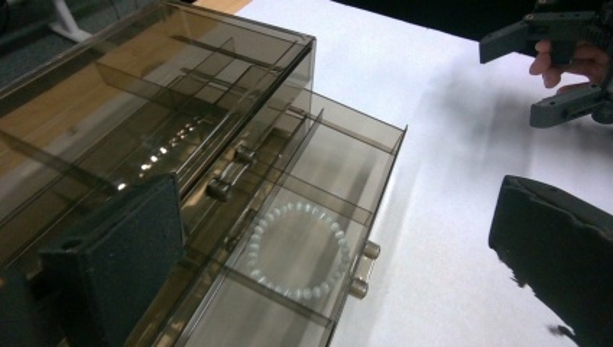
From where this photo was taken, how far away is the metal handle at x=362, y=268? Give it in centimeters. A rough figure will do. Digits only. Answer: 18
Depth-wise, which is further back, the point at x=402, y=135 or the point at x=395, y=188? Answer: point at x=395, y=188
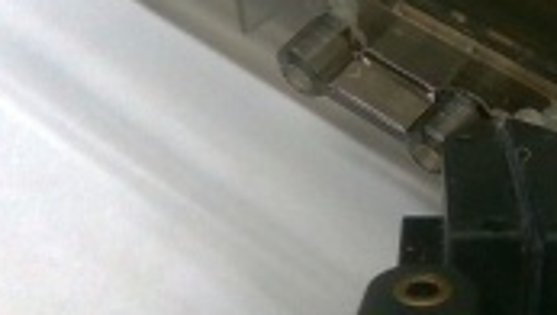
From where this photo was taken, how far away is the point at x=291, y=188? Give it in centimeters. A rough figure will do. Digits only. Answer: 16
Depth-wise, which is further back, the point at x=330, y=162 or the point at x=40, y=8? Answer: point at x=40, y=8
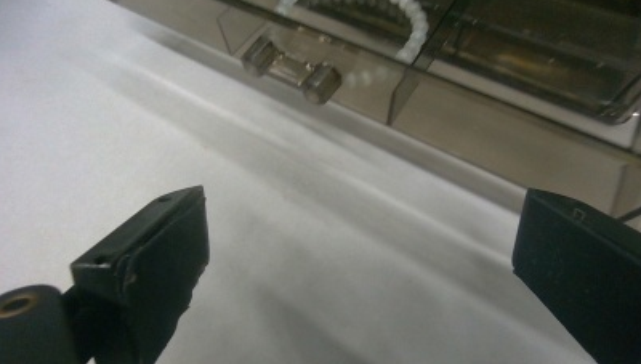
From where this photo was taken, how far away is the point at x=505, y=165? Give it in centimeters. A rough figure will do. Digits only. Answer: 11
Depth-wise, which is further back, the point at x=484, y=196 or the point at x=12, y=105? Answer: point at x=12, y=105
